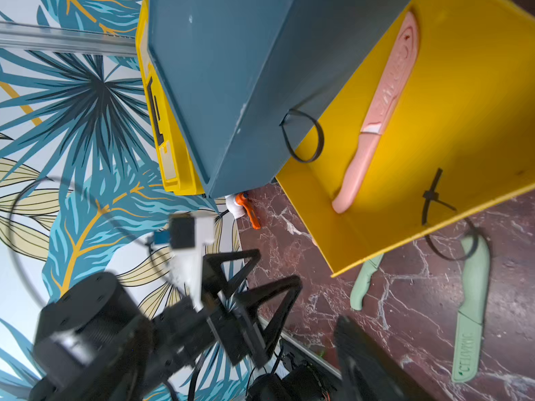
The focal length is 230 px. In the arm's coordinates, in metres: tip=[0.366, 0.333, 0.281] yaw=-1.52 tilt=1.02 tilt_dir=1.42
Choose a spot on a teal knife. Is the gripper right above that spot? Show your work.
Teal knife: at (476, 265)
Spot straight below the gripper: (399, 244)
Offset right in the image: about 0.017 m
Offset up in the image: about -0.050 m
Image right, in the arm's axes = (cos(yaw), sin(yaw)) = (cos(-1.52), sin(-1.52)) = (0.051, -0.999)
Image up, in the arm's axes = (-sin(yaw), cos(yaw)) = (0.999, 0.051)
Move = offset right * image right + offset up * image up = 0.017 * (0.051, -0.999) + (-0.050) * (0.999, 0.051) = (-0.049, -0.020) m
New position = tip + move = (0.366, 0.333) + (-0.049, -0.020) = (0.317, 0.313) m
Distance to move = sqrt((-0.049)^2 + (-0.020)^2) = 0.053 m
Lined up (within 0.02 m)? 0.053 >= 0.02, so no
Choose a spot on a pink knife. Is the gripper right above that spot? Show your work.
Pink knife: at (401, 61)
Spot straight below the gripper: (399, 244)
Offset right in the image: about -0.041 m
Offset up in the image: about 0.119 m
Image right, in the arm's axes = (cos(yaw), sin(yaw)) = (cos(-1.52), sin(-1.52)) = (0.051, -0.999)
Image up, in the arm's axes = (-sin(yaw), cos(yaw)) = (0.999, 0.051)
Move = offset right * image right + offset up * image up = -0.041 * (0.051, -0.999) + 0.119 * (0.999, 0.051) = (0.117, 0.047) m
New position = tip + move = (0.366, 0.333) + (0.117, 0.047) = (0.483, 0.380) m
Distance to move = sqrt(0.117^2 + 0.047^2) = 0.126 m
Lined up (within 0.02 m)? 0.126 >= 0.02, so no
